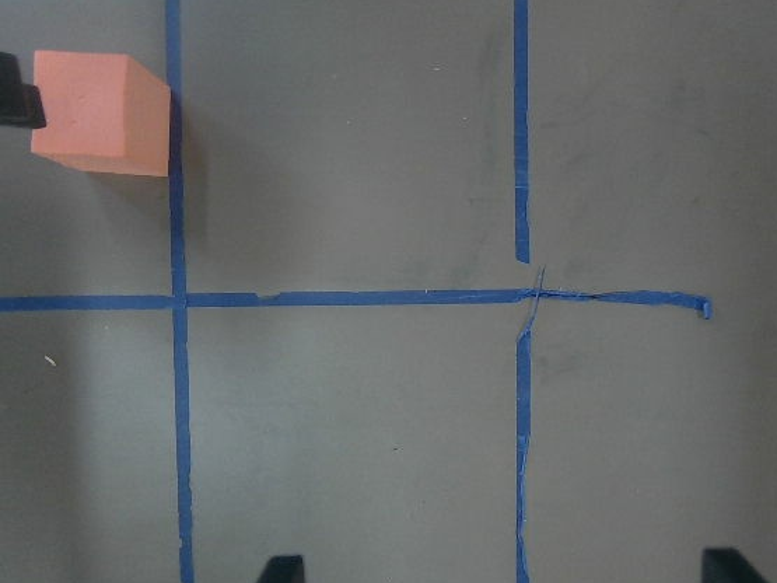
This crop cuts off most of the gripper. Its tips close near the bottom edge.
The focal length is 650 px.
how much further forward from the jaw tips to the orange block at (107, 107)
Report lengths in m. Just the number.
0.25
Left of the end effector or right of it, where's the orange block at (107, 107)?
left
